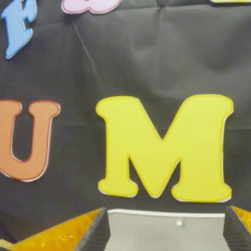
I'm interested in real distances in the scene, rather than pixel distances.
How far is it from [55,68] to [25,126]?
23.5cm

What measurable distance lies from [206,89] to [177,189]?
29.4cm

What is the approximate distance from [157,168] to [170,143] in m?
0.081

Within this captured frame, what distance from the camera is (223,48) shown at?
541 mm

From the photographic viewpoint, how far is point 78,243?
11.0 centimetres

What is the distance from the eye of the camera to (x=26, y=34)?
0.779 meters

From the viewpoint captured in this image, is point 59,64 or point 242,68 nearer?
point 242,68

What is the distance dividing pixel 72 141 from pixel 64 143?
0.098 ft

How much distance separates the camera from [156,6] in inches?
24.62

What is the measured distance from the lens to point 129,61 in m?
0.628

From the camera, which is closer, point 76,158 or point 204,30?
point 204,30

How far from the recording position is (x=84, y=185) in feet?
2.148

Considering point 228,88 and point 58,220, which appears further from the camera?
point 58,220

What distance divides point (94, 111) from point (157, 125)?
0.609 feet

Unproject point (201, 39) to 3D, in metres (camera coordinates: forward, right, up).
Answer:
(0.566, 0.198, 0.261)

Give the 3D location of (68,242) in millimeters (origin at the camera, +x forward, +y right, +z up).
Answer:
(110, -34, -71)

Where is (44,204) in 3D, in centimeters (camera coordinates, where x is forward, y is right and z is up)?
(69.2, -26.9, -28.6)

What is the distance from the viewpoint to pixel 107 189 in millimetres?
629

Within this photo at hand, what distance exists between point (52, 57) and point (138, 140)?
0.424 metres

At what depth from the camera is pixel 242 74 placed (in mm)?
519

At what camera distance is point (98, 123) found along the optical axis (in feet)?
2.134
